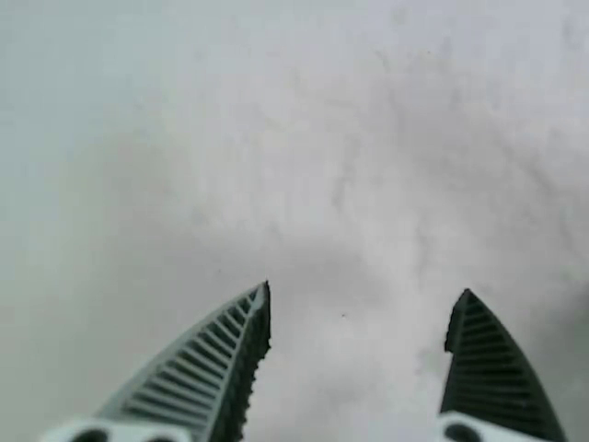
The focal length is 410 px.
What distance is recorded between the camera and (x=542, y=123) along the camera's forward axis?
17.7 centimetres

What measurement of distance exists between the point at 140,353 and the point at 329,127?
0.454ft

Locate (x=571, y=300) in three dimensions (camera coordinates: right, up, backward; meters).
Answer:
(0.108, -0.031, -0.162)

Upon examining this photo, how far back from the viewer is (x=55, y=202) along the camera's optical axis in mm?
221

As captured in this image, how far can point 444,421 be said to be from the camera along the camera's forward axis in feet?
0.252

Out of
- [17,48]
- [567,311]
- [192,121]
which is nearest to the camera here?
[567,311]

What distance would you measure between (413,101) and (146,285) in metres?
0.153

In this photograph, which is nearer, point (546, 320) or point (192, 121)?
point (546, 320)

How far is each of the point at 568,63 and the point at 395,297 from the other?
126mm

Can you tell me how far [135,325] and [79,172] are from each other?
3.46 inches

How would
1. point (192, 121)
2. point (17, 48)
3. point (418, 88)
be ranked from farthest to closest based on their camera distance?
point (17, 48)
point (192, 121)
point (418, 88)

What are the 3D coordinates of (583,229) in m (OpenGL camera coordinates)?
(0.115, -0.004, -0.166)

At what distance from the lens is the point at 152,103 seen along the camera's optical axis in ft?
0.724

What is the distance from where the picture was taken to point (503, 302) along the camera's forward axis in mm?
167

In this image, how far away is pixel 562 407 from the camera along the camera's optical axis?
156mm

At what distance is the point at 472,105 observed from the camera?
0.185m

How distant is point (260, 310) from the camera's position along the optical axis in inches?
4.43

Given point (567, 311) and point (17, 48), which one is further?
point (17, 48)

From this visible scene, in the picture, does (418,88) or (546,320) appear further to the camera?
(418,88)

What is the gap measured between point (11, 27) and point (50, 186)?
11.3cm

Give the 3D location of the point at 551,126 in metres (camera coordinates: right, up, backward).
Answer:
(0.109, 0.040, -0.176)

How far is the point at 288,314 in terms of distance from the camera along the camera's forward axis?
0.184 metres

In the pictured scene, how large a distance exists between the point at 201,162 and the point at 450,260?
0.126 m
